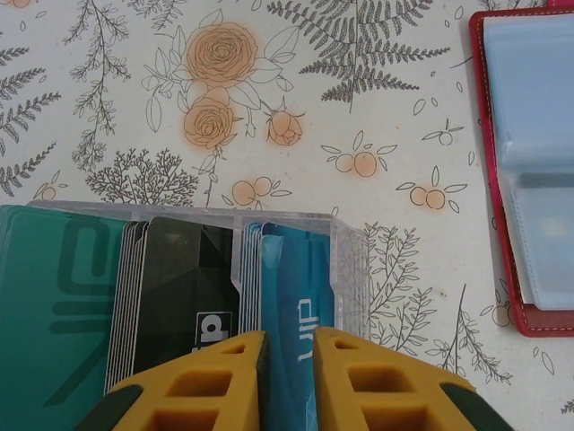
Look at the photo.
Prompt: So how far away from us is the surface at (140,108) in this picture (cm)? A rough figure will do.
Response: 19 centimetres.

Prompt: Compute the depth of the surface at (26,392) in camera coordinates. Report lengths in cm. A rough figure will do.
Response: 10 centimetres.

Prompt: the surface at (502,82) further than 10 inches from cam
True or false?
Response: False.

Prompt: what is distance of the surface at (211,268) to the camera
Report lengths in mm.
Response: 121 millimetres.

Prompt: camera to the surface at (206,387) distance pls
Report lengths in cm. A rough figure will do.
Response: 7 centimetres.

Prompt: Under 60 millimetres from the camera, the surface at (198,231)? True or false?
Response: False.

